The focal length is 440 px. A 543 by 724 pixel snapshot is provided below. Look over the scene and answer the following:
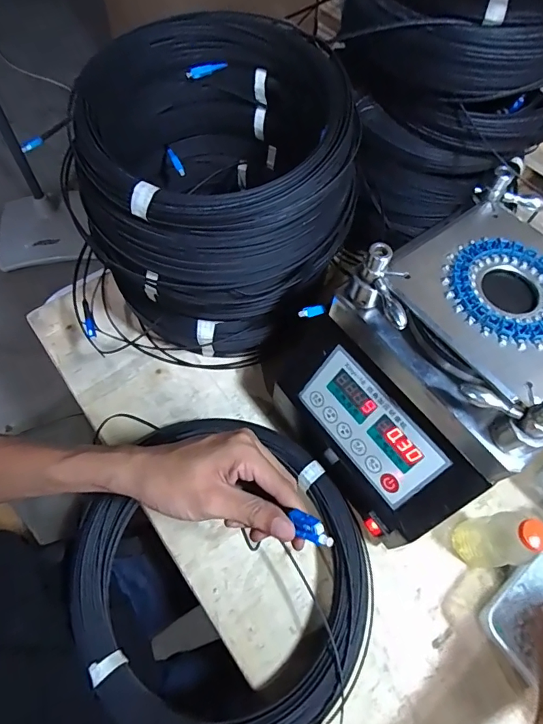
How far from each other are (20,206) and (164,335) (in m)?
1.52

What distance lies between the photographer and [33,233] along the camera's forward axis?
1.67 metres

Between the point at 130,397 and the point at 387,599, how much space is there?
402mm

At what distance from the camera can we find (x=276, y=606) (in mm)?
514

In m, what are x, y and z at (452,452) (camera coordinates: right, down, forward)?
(0.163, 0.078, 0.399)

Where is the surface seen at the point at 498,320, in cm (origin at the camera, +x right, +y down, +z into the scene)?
(19.0, -3.8, 36.1)

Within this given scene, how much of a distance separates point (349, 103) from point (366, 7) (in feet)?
0.59

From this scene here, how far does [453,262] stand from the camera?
0.39m

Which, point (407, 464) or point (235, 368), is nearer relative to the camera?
point (407, 464)

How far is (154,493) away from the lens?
33.5 centimetres

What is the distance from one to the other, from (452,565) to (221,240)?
46.0 cm

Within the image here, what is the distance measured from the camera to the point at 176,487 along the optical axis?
1.085 ft

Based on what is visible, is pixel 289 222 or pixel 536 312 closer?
pixel 536 312

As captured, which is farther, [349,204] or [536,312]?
[349,204]

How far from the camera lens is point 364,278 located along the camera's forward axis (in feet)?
1.26

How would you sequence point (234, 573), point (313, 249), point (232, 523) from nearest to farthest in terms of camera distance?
point (232, 523) < point (313, 249) < point (234, 573)

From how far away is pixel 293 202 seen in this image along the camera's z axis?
1.329ft

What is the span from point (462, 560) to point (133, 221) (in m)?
0.53

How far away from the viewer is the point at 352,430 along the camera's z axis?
1.514 feet

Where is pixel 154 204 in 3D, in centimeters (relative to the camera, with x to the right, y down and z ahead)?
(-10.7, -14.6, 38.5)

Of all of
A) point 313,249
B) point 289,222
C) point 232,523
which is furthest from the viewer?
point 313,249

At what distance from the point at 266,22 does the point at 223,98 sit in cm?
11.5

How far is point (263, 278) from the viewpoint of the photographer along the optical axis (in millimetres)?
461
